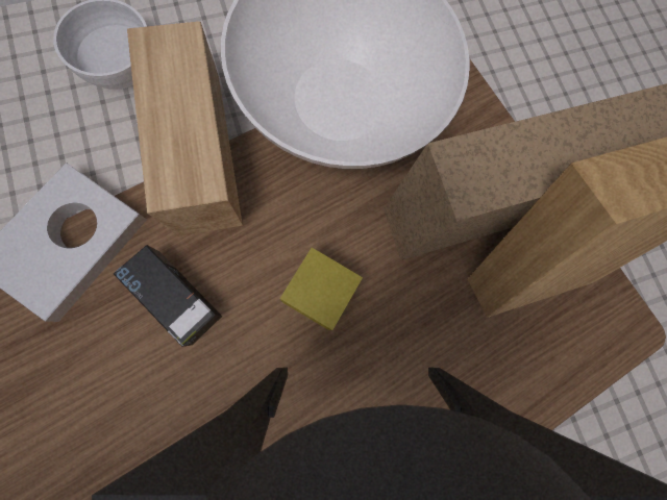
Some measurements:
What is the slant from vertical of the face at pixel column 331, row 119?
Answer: 90°
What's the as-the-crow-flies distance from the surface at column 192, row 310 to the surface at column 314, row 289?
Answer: 2.4 inches
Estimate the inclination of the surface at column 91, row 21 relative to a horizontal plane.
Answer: 76°
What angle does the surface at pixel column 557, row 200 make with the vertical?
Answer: 0°
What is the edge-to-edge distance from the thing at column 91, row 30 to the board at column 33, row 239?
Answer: 1.9 inches
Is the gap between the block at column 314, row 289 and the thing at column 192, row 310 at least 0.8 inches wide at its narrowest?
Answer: yes
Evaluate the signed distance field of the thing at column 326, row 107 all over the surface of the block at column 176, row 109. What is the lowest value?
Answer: 0.3 inches
